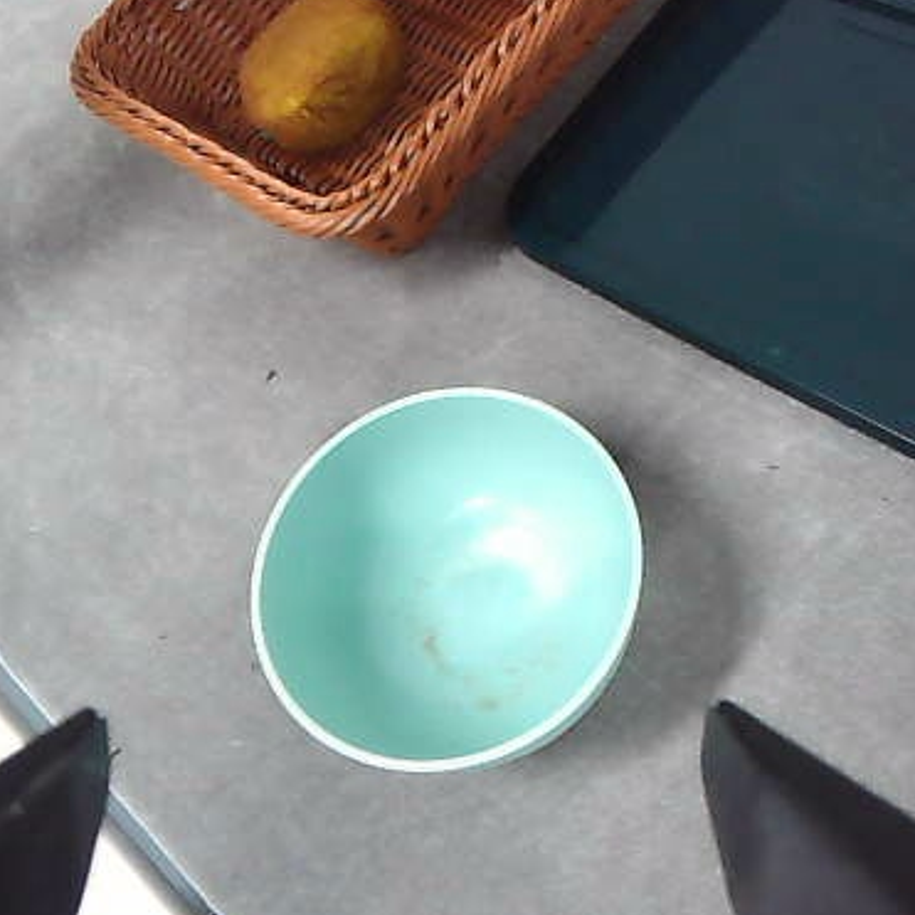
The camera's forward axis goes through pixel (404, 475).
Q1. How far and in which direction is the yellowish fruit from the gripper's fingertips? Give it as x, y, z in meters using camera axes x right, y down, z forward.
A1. (-0.033, -0.192, 0.321)

